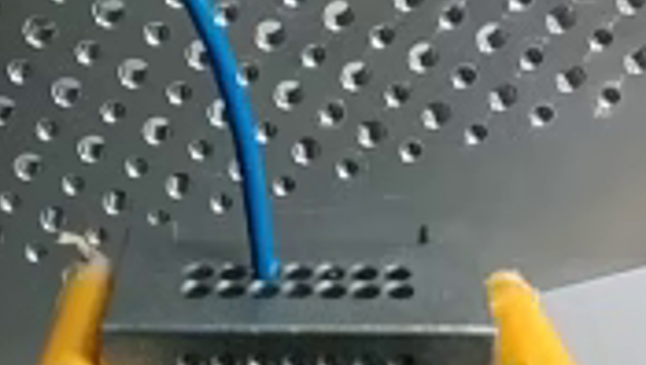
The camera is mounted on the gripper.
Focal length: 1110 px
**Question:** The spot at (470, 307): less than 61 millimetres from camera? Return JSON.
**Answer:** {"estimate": false}

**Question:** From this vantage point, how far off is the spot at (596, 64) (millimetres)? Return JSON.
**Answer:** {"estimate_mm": 320}

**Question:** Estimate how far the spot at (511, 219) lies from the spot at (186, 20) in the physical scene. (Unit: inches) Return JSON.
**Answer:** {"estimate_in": 4.7}

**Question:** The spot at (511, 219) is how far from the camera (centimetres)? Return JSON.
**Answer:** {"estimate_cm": 34.8}

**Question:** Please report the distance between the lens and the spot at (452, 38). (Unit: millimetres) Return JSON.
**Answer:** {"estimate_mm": 311}

